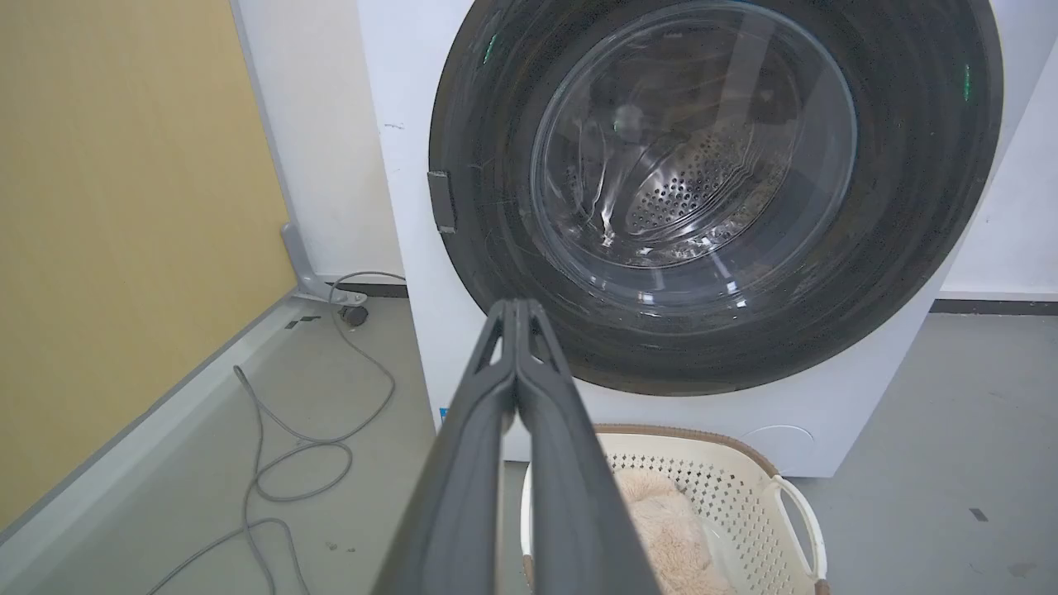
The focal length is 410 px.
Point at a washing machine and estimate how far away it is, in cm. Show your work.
Position in the image: (692, 168)
Opposite edges: (398, 238), (960, 238)
Apparent span = 960 - 398 = 562 px
True span: about 54.9 cm
Depth = focal length * true span / apparent span = 410 * 54.9 / 562 = 40.1 cm
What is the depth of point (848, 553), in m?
0.531
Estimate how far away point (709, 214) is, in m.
0.460
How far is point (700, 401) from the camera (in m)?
0.539
